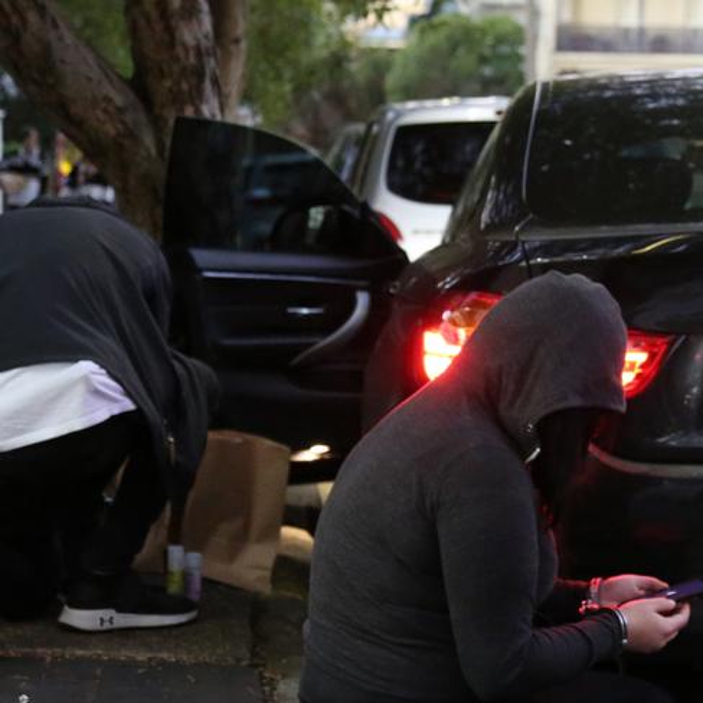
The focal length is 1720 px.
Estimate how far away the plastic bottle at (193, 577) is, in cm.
520.7
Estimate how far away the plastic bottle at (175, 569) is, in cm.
518.0
